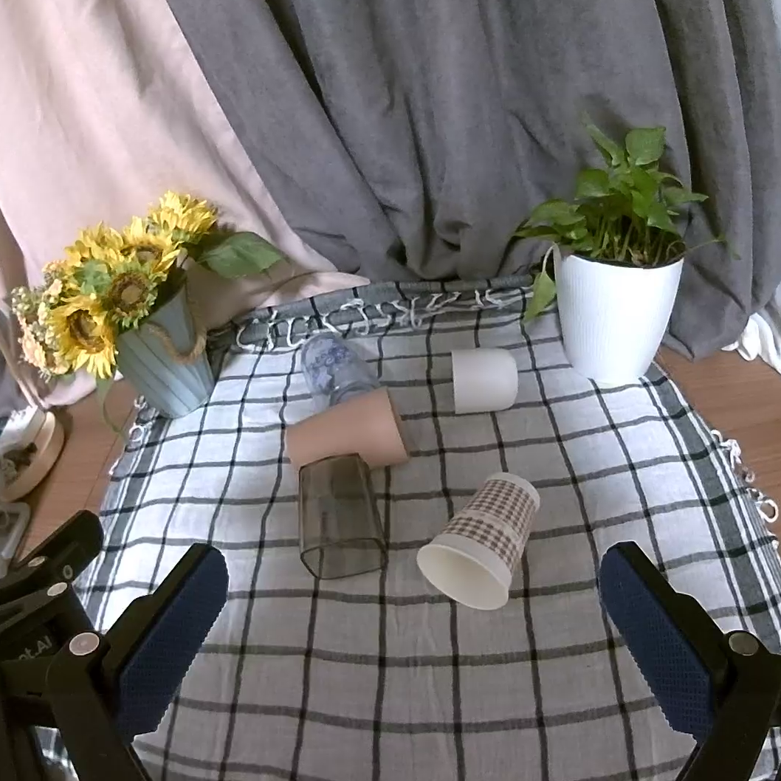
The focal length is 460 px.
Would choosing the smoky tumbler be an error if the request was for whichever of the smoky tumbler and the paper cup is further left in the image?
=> no
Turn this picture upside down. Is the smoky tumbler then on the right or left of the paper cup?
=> right
